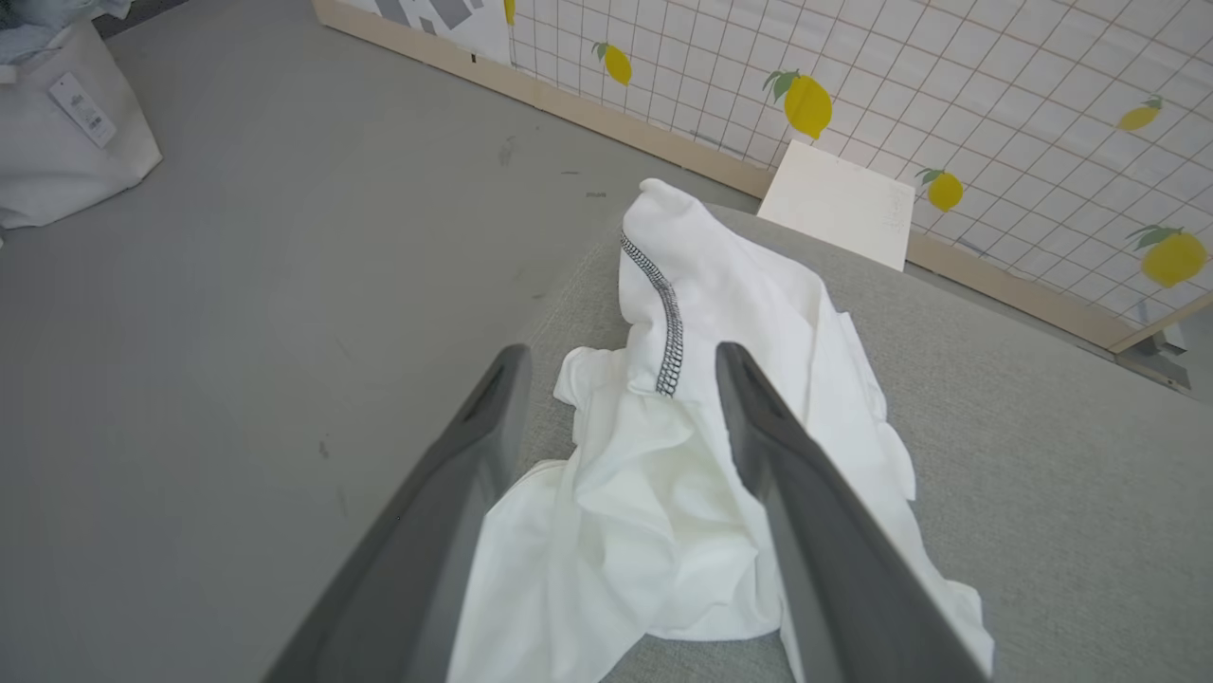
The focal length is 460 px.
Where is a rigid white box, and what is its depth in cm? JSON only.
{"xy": [839, 205], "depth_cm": 70.1}
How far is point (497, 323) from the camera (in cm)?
70.6
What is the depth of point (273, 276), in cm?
72.9
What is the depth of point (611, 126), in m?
0.928
